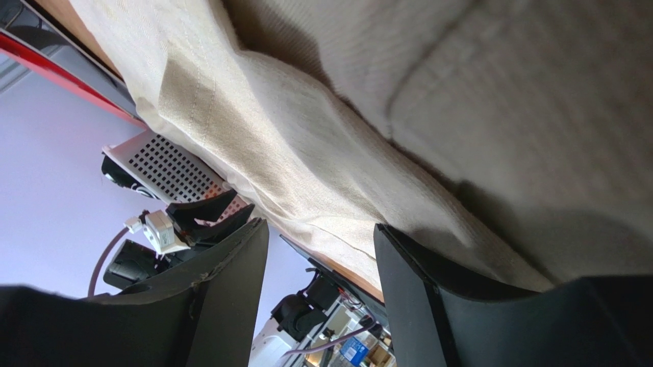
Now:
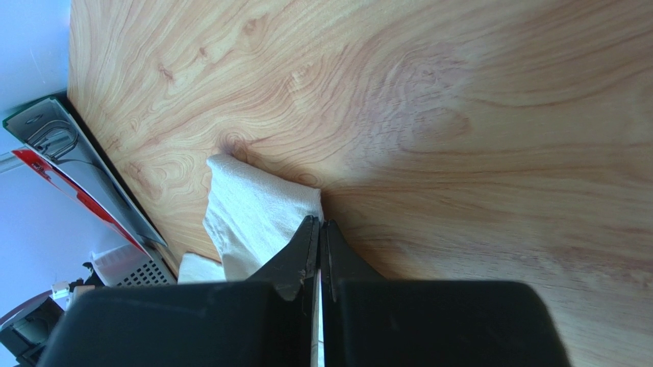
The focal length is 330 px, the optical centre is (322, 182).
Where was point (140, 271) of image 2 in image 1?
[149, 146]
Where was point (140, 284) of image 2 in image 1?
[151, 158]
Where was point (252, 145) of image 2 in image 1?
out of view
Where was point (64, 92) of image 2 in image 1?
out of view
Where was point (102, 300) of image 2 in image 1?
on the gripper
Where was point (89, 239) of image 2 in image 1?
[118, 140]
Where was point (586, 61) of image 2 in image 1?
out of view
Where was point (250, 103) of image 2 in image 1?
out of view
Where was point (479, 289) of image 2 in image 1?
on the gripper
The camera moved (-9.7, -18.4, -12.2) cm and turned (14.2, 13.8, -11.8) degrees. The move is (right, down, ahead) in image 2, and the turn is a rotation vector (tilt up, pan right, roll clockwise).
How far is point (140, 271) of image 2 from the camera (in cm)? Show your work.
In image 1: (149, 146)
Lens distortion: small
Without the rotation = (149, 146) rotated by (-14.2, -13.8, 11.8) degrees = (38, 179)
Parallax in x = 38 − 140 = -102 px
Pixels from centre = 38 − 322 = -284 px
Depth = (focal length × move right − pixels from centre × move ahead) ÷ parallax = (330 × (-9.7) − (-284) × (-12.2)) ÷ (-102) = (-3201 − 3464.8) ÷ (-102) = -6665.8 ÷ (-102) = 65.4 cm
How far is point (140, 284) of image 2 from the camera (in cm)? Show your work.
In image 1: (151, 158)
Lens distortion: small
Without the rotation = (151, 158) rotated by (-14.2, -13.8, 11.8) degrees = (36, 193)
Parallax in x = 36 − 140 = -104 px
Pixels from centre = 36 − 322 = -286 px
Depth = (focal length × move right − pixels from centre × move ahead) ÷ parallax = (330 × (-9.7) − (-286) × (-12.2)) ÷ (-104) = (-3201 − 3489.2) ÷ (-104) = -6690.2 ÷ (-104) = 64.3 cm
